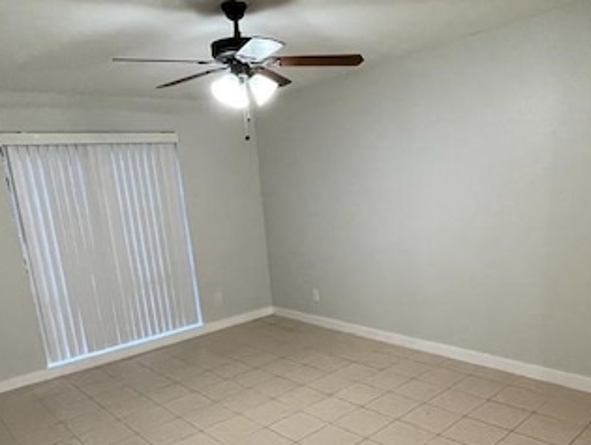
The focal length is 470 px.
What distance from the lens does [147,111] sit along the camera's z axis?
454cm

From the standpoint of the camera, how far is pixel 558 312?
10.0 feet

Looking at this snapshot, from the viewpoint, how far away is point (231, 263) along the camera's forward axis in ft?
16.7

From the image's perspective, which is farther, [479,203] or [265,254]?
[265,254]

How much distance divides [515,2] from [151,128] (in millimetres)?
3099

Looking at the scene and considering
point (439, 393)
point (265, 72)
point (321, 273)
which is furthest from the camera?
point (321, 273)

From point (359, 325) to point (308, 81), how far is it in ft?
7.42

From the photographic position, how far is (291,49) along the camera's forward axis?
3.45m

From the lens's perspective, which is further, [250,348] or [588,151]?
[250,348]

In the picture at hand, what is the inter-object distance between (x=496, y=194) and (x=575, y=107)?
0.68 meters

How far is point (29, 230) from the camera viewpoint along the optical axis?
388 centimetres

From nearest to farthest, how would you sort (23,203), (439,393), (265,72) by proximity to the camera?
(265,72)
(439,393)
(23,203)

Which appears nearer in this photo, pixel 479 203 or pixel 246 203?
pixel 479 203

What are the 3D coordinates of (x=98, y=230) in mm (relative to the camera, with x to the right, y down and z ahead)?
(-1717, 106, 4210)

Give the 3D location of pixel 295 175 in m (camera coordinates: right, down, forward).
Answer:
(0.01, -0.42, 4.85)

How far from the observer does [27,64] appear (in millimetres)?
3209

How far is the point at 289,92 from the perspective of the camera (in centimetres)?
473

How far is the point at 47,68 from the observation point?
334 centimetres

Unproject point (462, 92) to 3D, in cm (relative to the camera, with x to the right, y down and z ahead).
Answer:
(118, -87, 349)

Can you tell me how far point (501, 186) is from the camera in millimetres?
3305

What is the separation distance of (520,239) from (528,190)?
1.07 ft

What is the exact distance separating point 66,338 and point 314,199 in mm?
2585

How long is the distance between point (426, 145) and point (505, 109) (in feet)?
2.03
